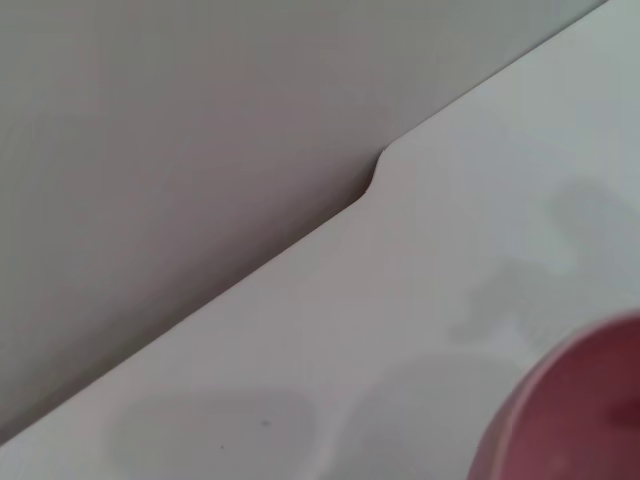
### Which is at a greater distance from the camera, the spot at column 89, row 371 or the grey wall @ column 180, row 151?
spot at column 89, row 371

### From this vantage point, how far off is the spot at column 57, row 43? In meters, please.
0.227

### Camera-to-spot at column 525, row 275 range? In meters, please.
0.374

### Camera-to-spot at column 336, row 411 range? In meters, please.
0.319

